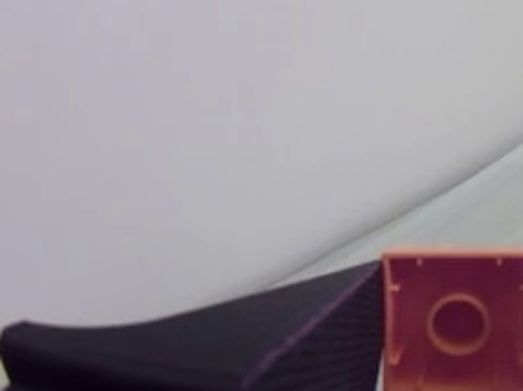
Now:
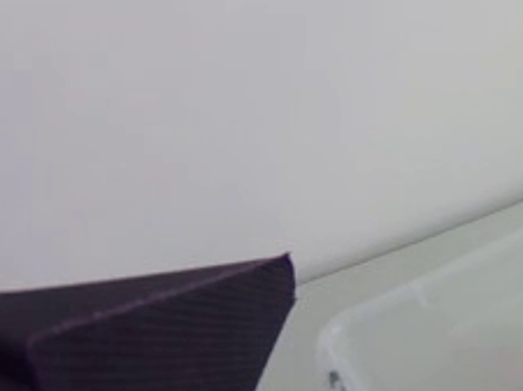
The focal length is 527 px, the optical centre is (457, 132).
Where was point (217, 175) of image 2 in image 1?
[140, 193]
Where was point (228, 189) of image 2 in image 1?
[155, 206]
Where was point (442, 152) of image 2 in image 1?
[375, 132]
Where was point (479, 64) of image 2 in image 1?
[400, 30]
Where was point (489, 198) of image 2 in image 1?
[438, 176]
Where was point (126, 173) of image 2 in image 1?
[52, 205]
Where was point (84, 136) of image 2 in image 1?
[5, 173]
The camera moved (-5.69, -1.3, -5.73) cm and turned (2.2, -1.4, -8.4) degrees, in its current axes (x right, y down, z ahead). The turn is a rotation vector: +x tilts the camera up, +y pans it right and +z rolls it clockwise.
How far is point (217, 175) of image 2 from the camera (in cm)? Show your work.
Same point in image 1: (140, 193)
Lens distortion: too large to triangulate
Estimated depth ≈ 52.1 cm
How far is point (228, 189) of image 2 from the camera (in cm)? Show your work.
Same point in image 1: (155, 206)
Lens distortion: too large to triangulate
Estimated depth ≈ 53.1 cm
